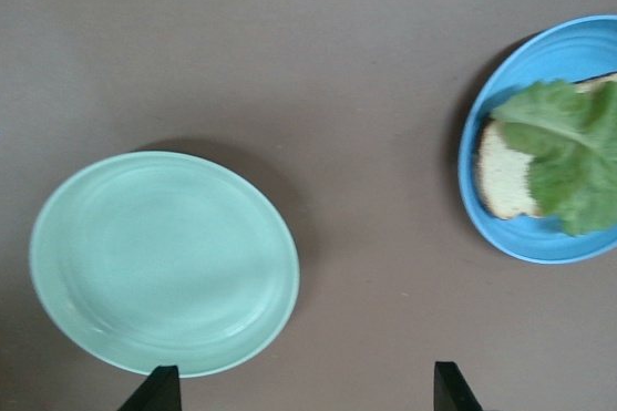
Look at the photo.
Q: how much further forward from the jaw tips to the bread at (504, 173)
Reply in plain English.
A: Ignoring sideways offset, the bread at (504, 173) is ahead of the fingertips along the gripper's axis by 187 mm.
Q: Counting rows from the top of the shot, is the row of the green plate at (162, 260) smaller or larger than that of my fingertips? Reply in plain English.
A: The row number is smaller for the green plate at (162, 260).
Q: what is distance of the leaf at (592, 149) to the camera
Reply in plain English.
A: In camera coordinates, the leaf at (592, 149) has a depth of 319 mm.
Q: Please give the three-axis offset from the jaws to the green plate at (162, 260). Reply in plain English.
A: The arm brings its fingertips to the green plate at (162, 260) by translating the gripper 133 mm to the left, 5 mm up and 188 mm forward.
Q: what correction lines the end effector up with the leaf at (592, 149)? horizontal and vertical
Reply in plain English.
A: Lining up the fingers on the leaf at (592, 149) means moving them 201 mm to the right and 95 mm up.
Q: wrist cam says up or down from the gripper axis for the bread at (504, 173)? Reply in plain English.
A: In the camera picture, the jaws need to travel toward the bread at (504, 173) by going up.
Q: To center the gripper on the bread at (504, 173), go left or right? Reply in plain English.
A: The lateral correction needed for the bread at (504, 173) is to the right.
